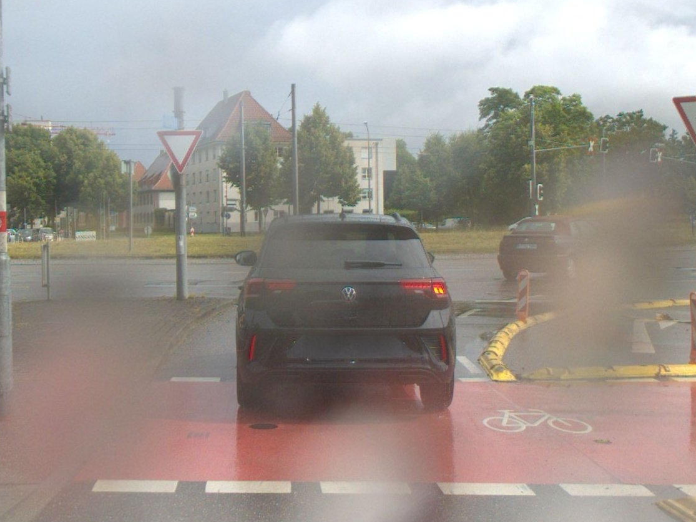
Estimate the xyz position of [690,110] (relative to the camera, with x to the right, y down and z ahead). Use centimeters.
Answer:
(510, -215, 1533)

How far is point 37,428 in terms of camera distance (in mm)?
7294

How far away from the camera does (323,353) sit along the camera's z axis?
7.38 meters

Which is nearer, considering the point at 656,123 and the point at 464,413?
the point at 464,413

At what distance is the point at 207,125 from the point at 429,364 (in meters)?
11.0

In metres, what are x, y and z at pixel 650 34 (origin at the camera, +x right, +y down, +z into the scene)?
(4.43, -3.18, 15.01)

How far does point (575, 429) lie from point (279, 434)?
216 cm

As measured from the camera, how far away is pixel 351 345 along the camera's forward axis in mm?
7522

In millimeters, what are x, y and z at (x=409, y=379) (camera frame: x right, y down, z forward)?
(452, 840, 7571)

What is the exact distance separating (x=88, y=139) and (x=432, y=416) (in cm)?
1151

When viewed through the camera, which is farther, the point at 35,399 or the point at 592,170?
the point at 592,170

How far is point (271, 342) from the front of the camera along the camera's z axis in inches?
299

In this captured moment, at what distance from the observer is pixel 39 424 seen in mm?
7641

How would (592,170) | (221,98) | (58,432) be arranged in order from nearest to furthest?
1. (58,432)
2. (592,170)
3. (221,98)

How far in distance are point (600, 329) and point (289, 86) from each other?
7095 mm

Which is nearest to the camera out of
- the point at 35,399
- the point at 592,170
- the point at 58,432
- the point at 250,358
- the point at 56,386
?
the point at 58,432

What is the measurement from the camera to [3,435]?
721cm

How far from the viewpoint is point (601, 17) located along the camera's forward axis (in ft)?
50.4

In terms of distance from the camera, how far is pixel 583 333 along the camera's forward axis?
1711 cm

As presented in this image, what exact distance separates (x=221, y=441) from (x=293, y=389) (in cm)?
64

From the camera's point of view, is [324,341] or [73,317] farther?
[73,317]

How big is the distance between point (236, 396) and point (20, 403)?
212 cm

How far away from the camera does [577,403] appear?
8627 mm
